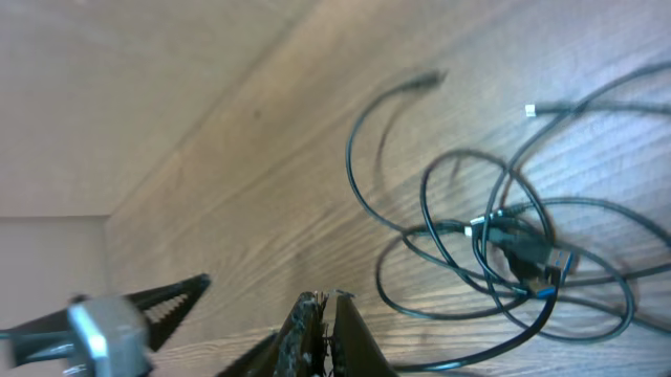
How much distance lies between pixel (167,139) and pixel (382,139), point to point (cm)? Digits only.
47.4
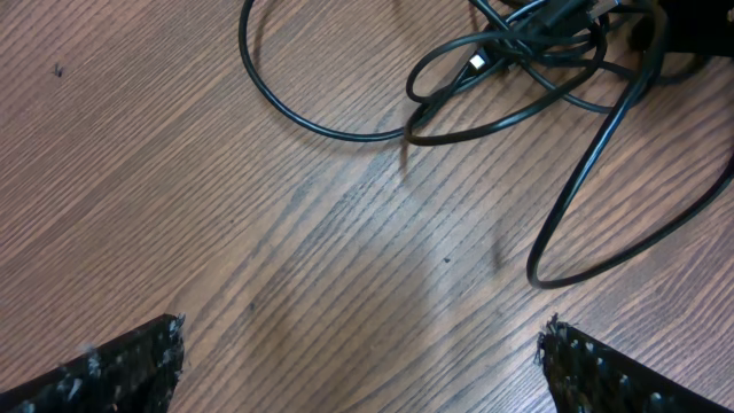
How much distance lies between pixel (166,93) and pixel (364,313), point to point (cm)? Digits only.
20.0
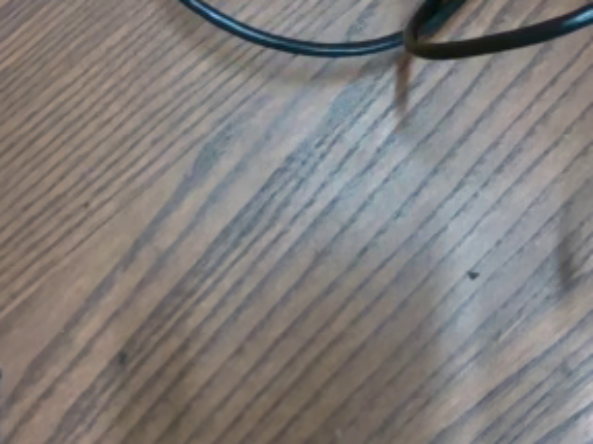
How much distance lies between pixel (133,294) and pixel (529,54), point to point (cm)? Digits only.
16.5
